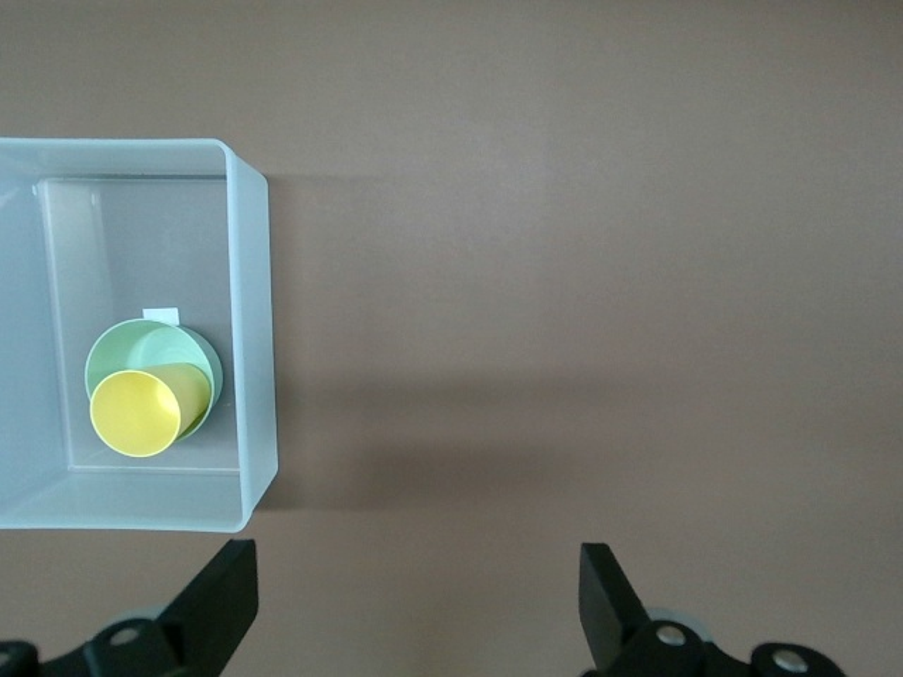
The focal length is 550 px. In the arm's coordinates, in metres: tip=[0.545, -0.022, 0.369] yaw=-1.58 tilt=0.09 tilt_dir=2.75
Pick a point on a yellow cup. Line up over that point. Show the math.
Yellow cup: at (143, 408)
Spot straight below the gripper: (458, 343)
Gap right in the image ≈ -0.269 m
Gap up in the image ≈ -0.038 m
Image right, in the arm's axes = (cos(yaw), sin(yaw)) = (cos(-1.58), sin(-1.58)) = (-0.009, -1.000)
Image up, in the arm's axes = (-sin(yaw), cos(yaw)) = (1.000, -0.009)
Move = gap right · image right + gap up · image up = -0.269 · (-0.009, -1.000) + (-0.038) · (1.000, -0.009) = (-0.036, 0.269) m
Goal = tip + move = (0.545, -0.022) + (-0.036, 0.269) = (0.509, 0.247) m
Distance to move = √((-0.036)² + 0.269²) = 0.271 m
Lined up before moving (within 0.02 m)? 0.271 ≥ 0.02, so no
